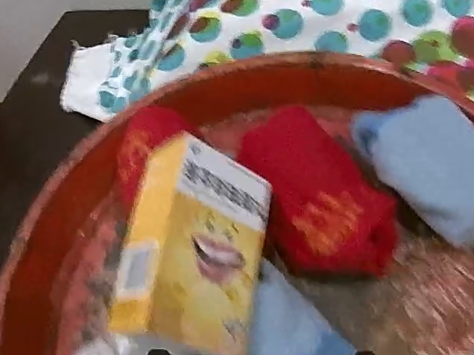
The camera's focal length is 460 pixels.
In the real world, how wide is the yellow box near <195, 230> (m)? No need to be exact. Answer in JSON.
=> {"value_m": 0.06}
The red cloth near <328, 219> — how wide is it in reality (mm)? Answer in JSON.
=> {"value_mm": 58}
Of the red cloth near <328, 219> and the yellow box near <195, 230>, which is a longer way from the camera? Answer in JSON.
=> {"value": "red cloth"}
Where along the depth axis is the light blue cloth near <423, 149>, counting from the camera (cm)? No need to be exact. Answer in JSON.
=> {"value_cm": 22}
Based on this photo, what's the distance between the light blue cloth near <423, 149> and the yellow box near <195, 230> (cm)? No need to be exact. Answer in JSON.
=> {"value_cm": 12}
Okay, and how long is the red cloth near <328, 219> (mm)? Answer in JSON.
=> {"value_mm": 102}
